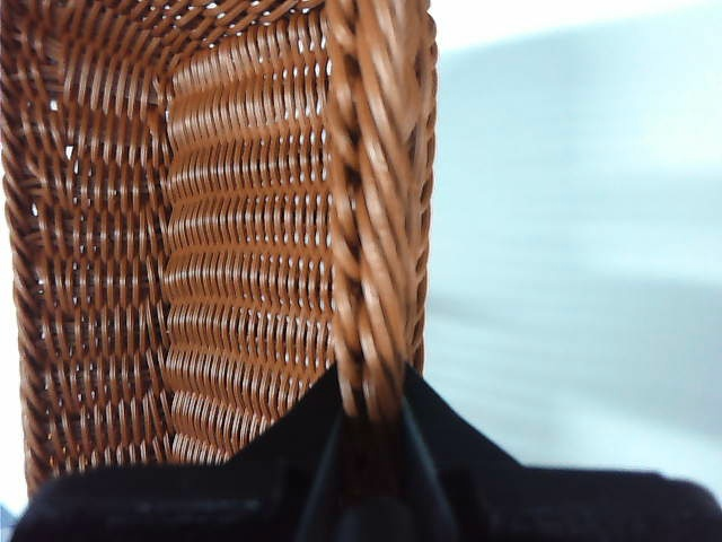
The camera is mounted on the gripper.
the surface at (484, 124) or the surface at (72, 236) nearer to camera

The surface at (72, 236)

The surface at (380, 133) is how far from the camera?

Roughly 9.9 cm

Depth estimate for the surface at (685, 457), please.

Roughly 23.8 cm

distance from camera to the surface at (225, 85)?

Roughly 22.2 cm

